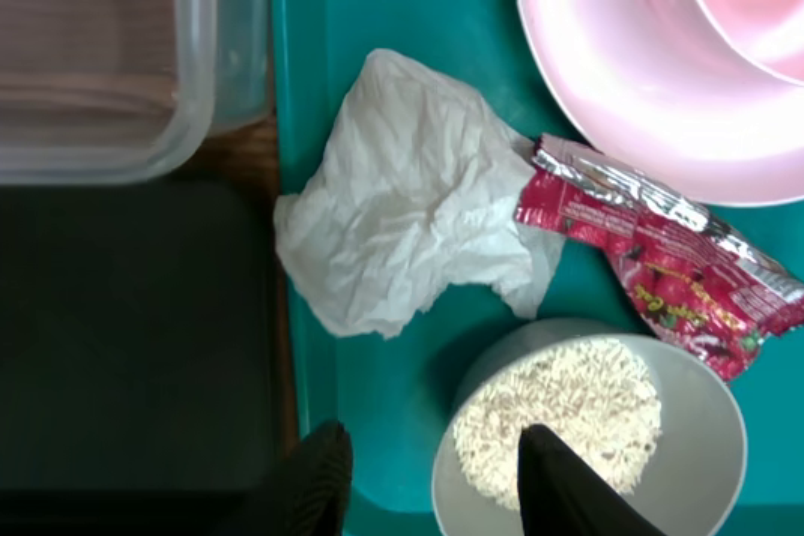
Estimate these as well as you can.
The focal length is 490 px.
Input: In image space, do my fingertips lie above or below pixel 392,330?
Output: In the shot, the fingertips are below pixel 392,330.
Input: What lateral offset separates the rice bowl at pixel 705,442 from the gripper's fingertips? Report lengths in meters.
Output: About 0.108 meters to the right, I think.
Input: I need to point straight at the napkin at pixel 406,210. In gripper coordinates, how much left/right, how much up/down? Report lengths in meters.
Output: To center the napkin at pixel 406,210 on the tool axis, the gripper moves 0.009 meters to the left and 0.020 meters up.
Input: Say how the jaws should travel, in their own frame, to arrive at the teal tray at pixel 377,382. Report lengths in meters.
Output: Move the gripper 0.026 meters to the left, 0.068 meters down and 0.104 meters forward.
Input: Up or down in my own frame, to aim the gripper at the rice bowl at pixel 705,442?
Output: Move the gripper down.
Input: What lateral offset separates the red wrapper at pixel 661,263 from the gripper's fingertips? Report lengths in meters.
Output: About 0.087 meters to the right, I think.
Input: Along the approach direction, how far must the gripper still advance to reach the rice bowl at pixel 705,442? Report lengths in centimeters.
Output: 7.4 centimeters ahead.
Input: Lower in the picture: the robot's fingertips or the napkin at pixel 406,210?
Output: In the picture, the robot's fingertips appear lower than the napkin at pixel 406,210.
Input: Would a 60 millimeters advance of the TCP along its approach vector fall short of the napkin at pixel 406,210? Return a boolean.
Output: true
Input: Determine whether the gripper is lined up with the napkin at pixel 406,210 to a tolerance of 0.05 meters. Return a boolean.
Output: true
